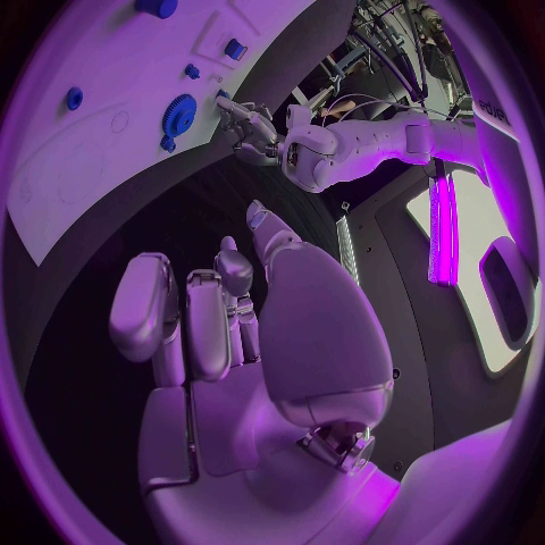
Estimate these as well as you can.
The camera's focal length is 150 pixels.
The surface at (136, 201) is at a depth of 0.23 meters.
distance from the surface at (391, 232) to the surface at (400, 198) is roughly 0.62 meters
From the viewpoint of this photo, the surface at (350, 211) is 2.77 meters away.
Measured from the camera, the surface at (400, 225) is 1.60 meters away.
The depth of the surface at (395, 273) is 1.40 meters.
